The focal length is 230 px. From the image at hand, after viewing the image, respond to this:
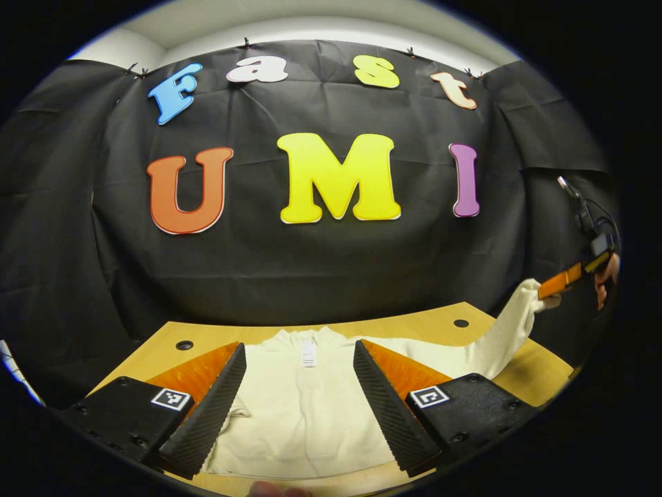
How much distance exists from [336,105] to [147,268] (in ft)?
2.878

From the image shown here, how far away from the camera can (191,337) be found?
1.628ft

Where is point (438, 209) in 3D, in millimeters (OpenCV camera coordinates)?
(353, -142, 647)

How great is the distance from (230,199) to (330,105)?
462 millimetres

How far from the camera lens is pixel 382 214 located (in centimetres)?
63.9

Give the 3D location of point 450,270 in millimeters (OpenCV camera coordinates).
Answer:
(435, 88, 711)

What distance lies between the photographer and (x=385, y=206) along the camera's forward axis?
0.637m

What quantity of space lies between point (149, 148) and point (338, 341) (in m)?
0.924

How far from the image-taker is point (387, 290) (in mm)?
686

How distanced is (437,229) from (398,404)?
696 mm

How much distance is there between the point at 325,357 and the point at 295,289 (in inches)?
10.21

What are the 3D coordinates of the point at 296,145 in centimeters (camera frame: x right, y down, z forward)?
(-9.2, -34.0, 57.1)

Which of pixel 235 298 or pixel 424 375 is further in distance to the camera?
pixel 235 298

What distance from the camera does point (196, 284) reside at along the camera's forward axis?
1.948 feet

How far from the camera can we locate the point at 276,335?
56.4 cm

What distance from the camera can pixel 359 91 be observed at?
1.870 feet

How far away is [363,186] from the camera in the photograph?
0.617 meters

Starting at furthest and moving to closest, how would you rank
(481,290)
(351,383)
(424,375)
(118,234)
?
(481,290) > (118,234) > (351,383) > (424,375)

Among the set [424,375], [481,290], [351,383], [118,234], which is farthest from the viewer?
[481,290]

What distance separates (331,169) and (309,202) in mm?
127

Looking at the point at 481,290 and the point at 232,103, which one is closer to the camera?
the point at 232,103

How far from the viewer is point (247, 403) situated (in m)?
0.273

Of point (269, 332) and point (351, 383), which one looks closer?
point (351, 383)
